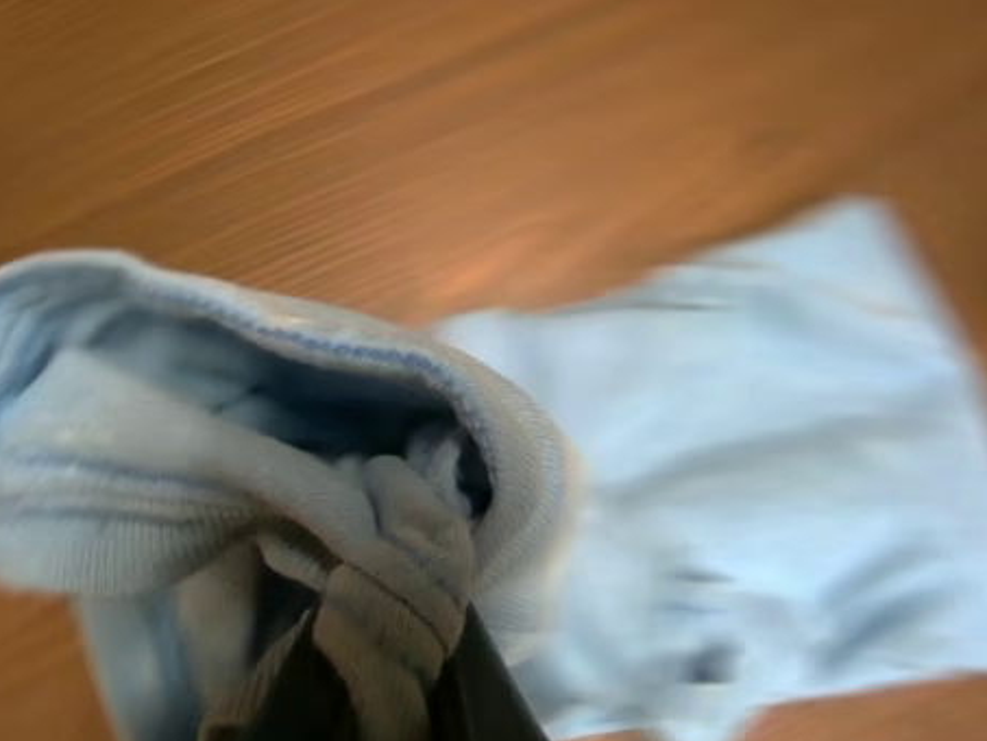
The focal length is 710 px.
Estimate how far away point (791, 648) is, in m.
0.263
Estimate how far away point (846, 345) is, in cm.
29.1
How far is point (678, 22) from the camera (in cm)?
32.0
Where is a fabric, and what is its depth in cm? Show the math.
Location: (805, 556)
Endpoints: (692, 263), (801, 698)
Apparent size = √((801 - 692)² + (698 - 263)²) = 448 px
Physical size ≈ 17.5 cm
Distance = focal length · physical size / apparent size = 710 · 17.5 / 448 = 27.7 cm
